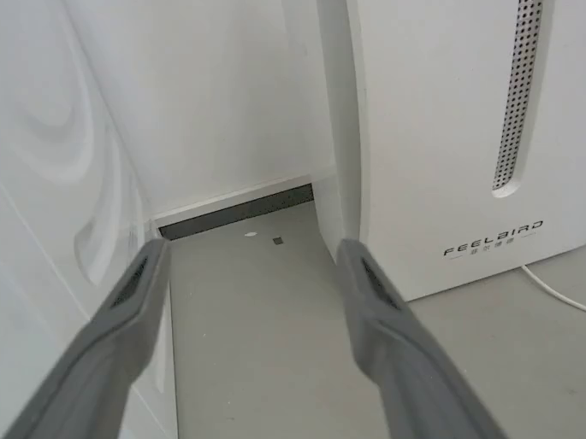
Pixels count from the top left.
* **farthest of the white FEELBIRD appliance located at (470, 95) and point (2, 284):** The white FEELBIRD appliance located at (470, 95)
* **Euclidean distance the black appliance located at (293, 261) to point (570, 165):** Not visible
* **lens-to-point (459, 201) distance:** 55 cm
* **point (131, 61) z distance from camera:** 68 cm
